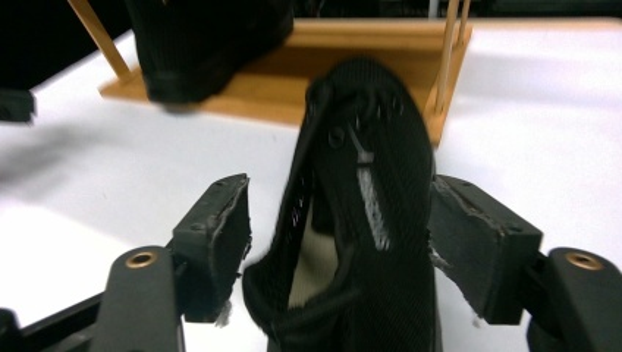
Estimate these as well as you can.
Less than 0.3 m between the lens and point x=498, y=35? -> nope
Less than 0.14 m between the lens and point x=154, y=272? -> yep
Less than 0.08 m between the lens and point x=380, y=185? -> nope
Less than 0.5 m between the lens and point x=172, y=90? -> yep
